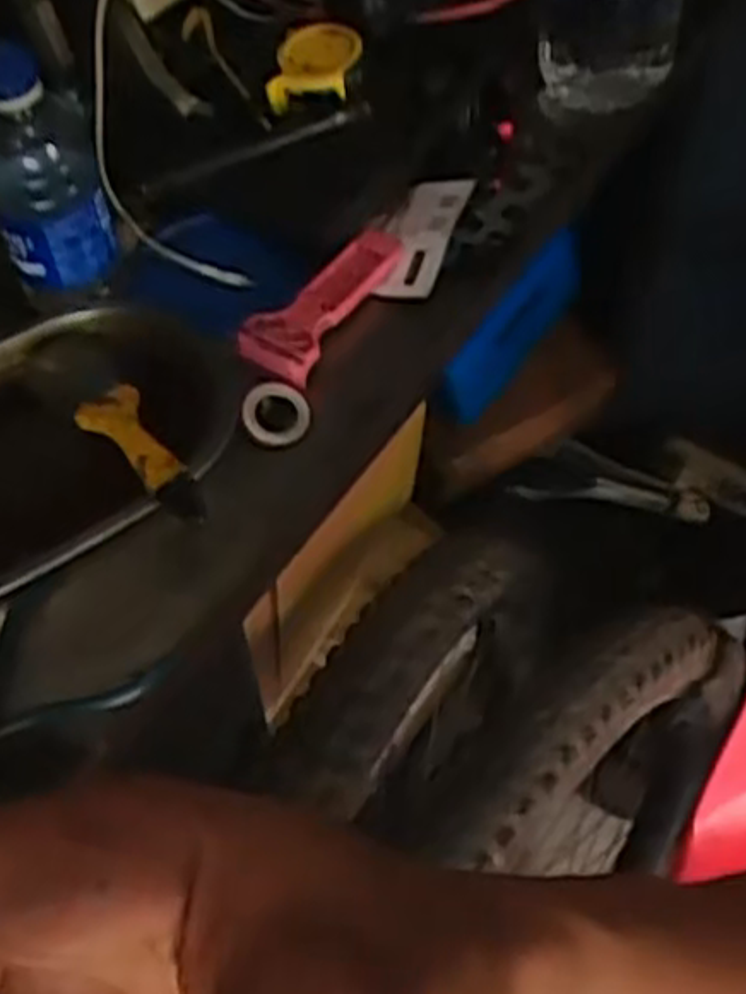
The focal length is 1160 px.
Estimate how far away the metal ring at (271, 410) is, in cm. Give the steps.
Edge pixels: (240, 414), (311, 414)
Physical size across the view ≈ 3.9 cm
Size in pixels = 311 - 240 = 71 px
Depth = focal length × physical size / size in pixels = 1160 × 3.9 / 71 = 63.7 cm
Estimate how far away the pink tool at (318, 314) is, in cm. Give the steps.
Edge pixels: (377, 229), (269, 373)
Physical size across the view ≈ 10.6 cm
Size in pixels = √((377 - 269)² + (373 - 229)²) = 180 px
Depth = focal length × physical size / size in pixels = 1160 × 10.6 / 180 = 68.3 cm
